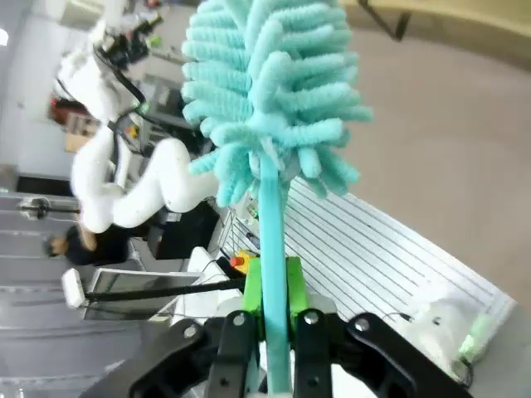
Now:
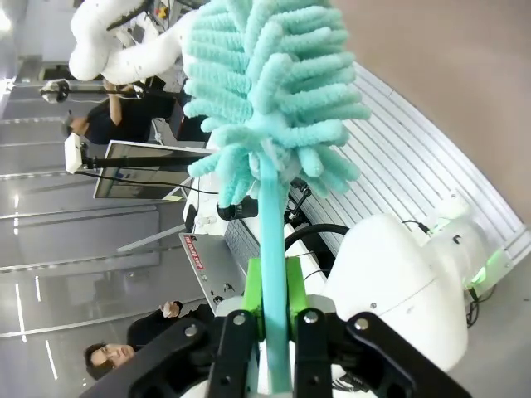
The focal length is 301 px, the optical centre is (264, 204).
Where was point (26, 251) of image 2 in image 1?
[10, 364]
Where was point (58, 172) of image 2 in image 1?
[39, 287]
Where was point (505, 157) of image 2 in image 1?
[470, 231]
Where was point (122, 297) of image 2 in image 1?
out of view
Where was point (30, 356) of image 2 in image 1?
out of view
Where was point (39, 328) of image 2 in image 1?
out of view
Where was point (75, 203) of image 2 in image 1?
[57, 320]
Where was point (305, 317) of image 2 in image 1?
on the gripper
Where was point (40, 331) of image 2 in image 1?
out of view
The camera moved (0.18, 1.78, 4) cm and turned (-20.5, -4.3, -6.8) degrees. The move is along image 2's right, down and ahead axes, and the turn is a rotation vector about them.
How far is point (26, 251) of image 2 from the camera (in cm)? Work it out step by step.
Match in image 1: (10, 364)
Lens distortion: too large to triangulate
Depth by eye ≈ 258.3 cm
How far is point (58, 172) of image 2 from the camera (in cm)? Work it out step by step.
Match in image 1: (39, 287)
Lens distortion: too large to triangulate
Depth by eye ≈ 335.5 cm
